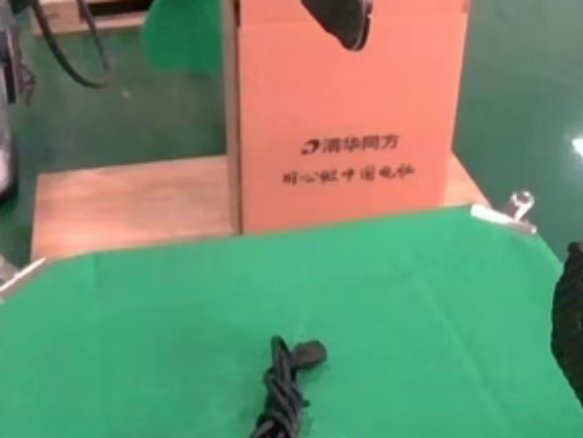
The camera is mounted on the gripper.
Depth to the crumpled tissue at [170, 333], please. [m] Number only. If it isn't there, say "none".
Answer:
none
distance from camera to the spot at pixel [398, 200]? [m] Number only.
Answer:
1.70
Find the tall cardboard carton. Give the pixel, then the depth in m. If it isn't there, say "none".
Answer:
[352, 79], 1.53 m
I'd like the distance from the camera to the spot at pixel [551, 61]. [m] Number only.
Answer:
2.74
